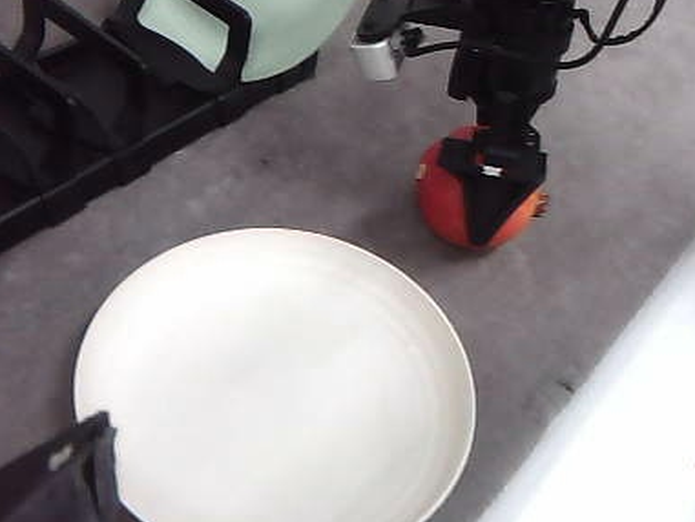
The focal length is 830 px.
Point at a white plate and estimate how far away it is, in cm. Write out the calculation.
Position in the image: (283, 384)
Opposite edges: (75, 400), (473, 400)
Size in pixels = 473 − 75 = 398 px
Real size ≈ 20.1 cm
Distance from the camera = focal length × real size / size in pixels = 830 × 20.1 / 398 = 41.9 cm
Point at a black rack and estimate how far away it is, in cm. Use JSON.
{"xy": [55, 156], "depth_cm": 48.5}
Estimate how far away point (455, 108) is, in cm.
66.5
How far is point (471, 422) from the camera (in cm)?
43.7
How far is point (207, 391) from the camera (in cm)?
43.6
